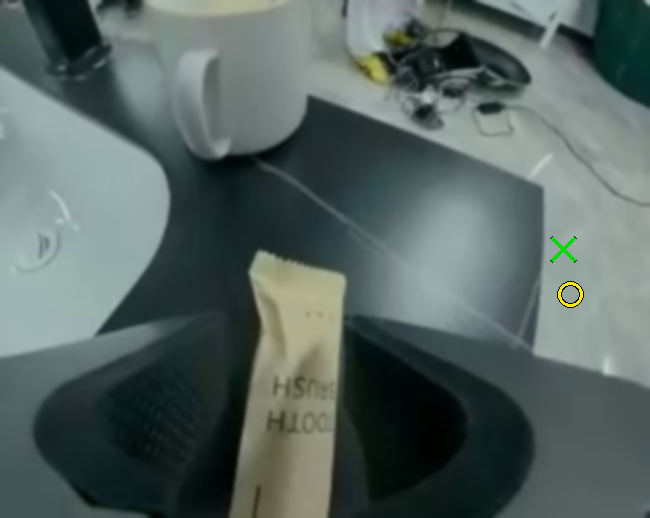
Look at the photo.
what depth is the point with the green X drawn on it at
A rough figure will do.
108 centimetres.
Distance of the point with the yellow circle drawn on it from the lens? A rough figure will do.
101 centimetres.
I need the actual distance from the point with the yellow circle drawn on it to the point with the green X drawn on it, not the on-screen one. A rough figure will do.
17 centimetres.
